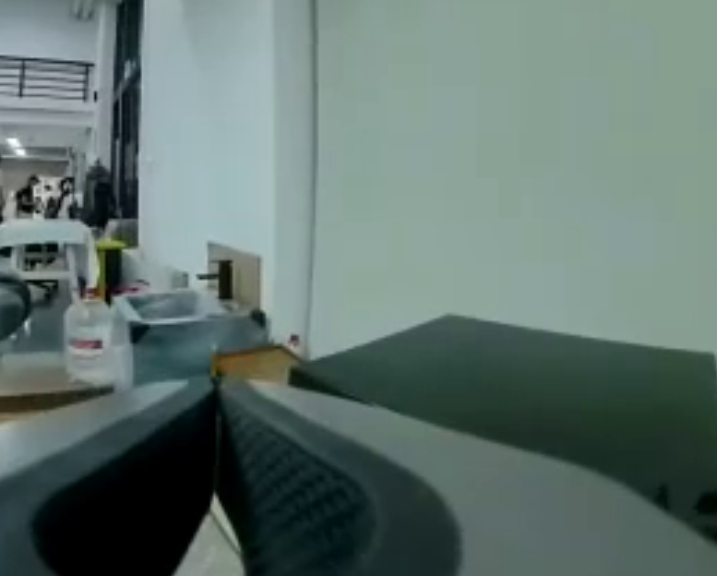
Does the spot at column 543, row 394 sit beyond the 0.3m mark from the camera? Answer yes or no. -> yes
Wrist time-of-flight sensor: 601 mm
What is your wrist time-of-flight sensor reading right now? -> 601 mm
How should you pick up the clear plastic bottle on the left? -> Gently, keeping it upright
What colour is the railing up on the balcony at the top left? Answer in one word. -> Black
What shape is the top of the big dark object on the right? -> It is flat with straight edges and angular corners.
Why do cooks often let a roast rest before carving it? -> So it keeps its juices
